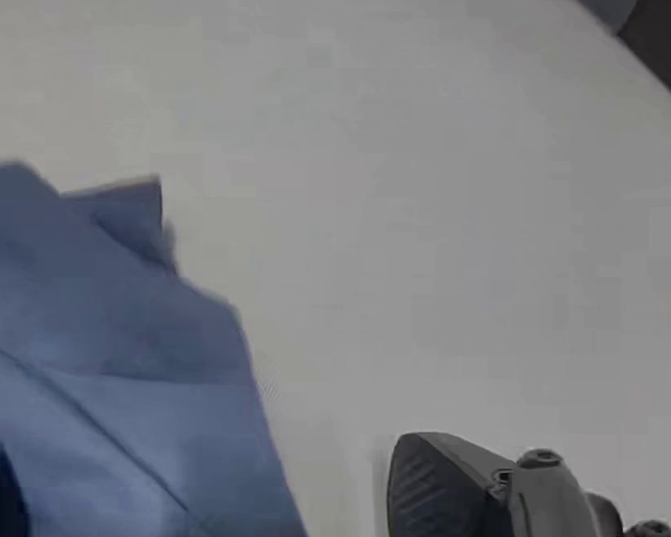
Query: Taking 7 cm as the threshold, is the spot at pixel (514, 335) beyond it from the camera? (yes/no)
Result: Yes
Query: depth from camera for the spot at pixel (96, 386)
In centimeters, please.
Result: 14.8 cm
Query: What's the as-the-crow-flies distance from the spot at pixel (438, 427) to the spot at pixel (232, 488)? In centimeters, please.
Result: 7.1 cm
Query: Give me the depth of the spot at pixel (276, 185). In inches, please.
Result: 7.1 in
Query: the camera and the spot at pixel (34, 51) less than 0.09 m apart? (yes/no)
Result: No
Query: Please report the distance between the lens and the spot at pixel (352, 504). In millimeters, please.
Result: 127 mm
